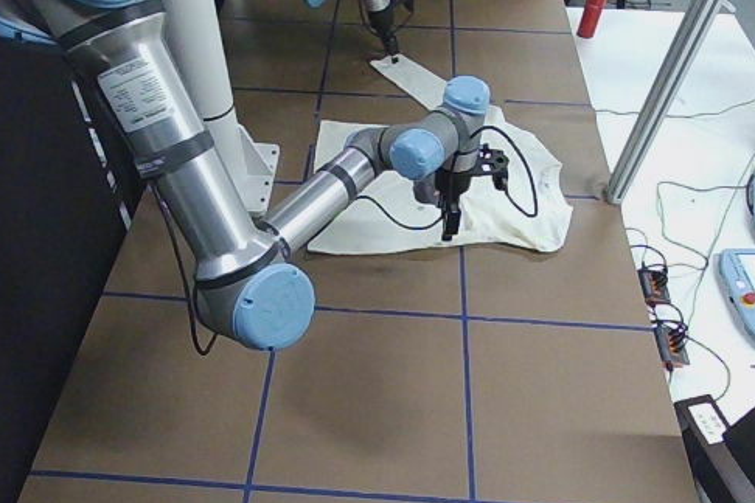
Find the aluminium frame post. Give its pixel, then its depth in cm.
(707, 0), 103.3 cm
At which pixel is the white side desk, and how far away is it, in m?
(684, 191), 1.621 m
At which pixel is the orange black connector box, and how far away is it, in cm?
(653, 281), 138.3 cm
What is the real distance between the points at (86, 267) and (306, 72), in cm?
93.1
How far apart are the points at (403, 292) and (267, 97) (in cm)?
82.2
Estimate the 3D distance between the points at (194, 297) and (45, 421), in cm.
54.0
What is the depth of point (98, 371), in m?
1.155
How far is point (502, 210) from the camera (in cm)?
139.9
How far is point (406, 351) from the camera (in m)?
1.189
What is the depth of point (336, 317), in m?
1.232
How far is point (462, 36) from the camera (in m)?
1.898
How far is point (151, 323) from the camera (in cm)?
122.5
